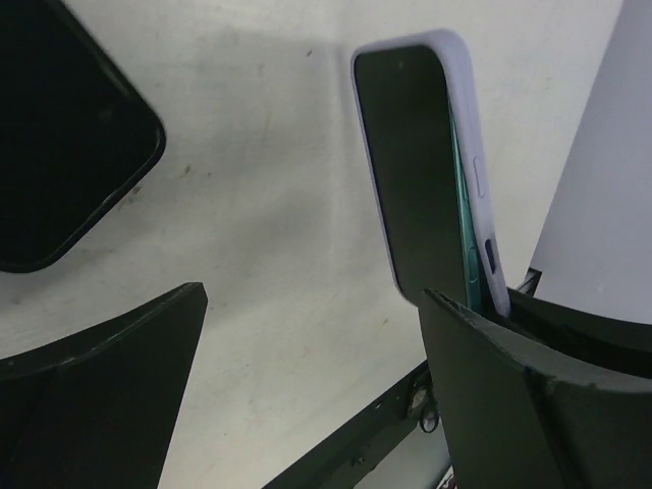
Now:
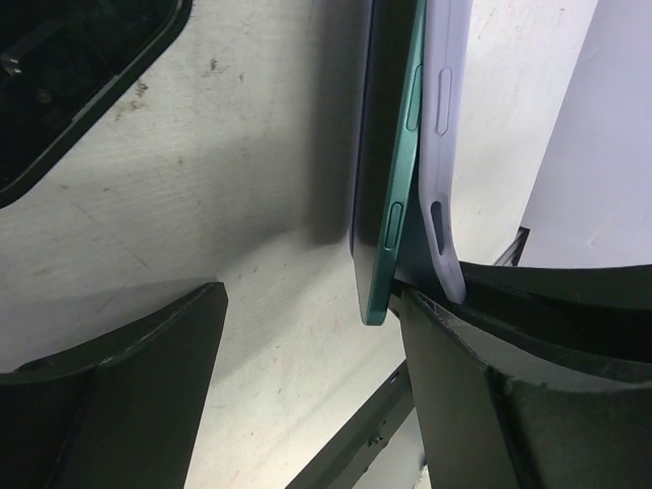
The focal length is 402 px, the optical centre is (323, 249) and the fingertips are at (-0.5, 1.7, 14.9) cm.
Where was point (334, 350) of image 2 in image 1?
[306, 373]
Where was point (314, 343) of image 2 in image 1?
[284, 365]
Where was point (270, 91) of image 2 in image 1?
[233, 181]
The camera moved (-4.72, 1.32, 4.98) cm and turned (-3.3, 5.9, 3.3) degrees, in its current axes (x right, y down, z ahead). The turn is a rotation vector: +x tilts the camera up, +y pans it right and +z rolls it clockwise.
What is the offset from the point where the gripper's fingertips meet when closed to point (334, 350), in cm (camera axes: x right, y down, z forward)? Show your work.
Same point in image 1: (306, 373)
Lens distortion: small
Without the rotation = (306, 373) rotated by (3.3, -5.9, -3.3) degrees = (271, 351)
Disparity in x = 271 - 334 = -63 px
Pixels from centre = 271 - 323 = -52 px
Depth = (focal length * move right - pixels from centre * move ahead) / disparity = (402 * (-4.72) - (-52) * 4.98) / (-63) = (-1897.44 - (-258.96)) / (-63) = -1638.48 / (-63) = 26.0 cm
Right of the camera = (x - centre x) * depth / focal length = (334 - 323) * 26.0 / 402 = 0.7 cm
Down from the camera = (y - centre y) * depth / focal length = (350 - 249) * 26.0 / 402 = 6.5 cm
From the fingertips = (right, down, depth) - fingertips = (0.7, 6.5, 26.0) - (-0.5, 1.7, 14.9) = (1.2, 4.8, 11.1) cm
If I closed now, would that point be between the fingertips? no
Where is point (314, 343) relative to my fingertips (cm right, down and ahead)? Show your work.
Same point in image 1: (284, 365)
Lens distortion: small
Without the rotation = (284, 365) rotated by (3.3, -5.9, -3.3) degrees = (249, 345)
Disparity in x = 249 - 314 = -65 px
Pixels from centre = 249 - 323 = -74 px
Depth = (focal length * move right - pixels from centre * move ahead) / disparity = (402 * (-4.72) - (-74) * 4.98) / (-65) = (-1897.44 - (-368.52)) / (-65) = -1528.92 / (-65) = 23.5 cm
Right of the camera = (x - centre x) * depth / focal length = (314 - 323) * 23.5 / 402 = -0.5 cm
Down from the camera = (y - centre y) * depth / focal length = (343 - 249) * 23.5 / 402 = 5.5 cm
From the fingertips = (right, down, depth) - fingertips = (-0.5, 5.5, 23.5) - (-0.5, 1.7, 14.9) = (0.0, 3.8, 8.6) cm
If I closed now, would that point be between the fingertips? no
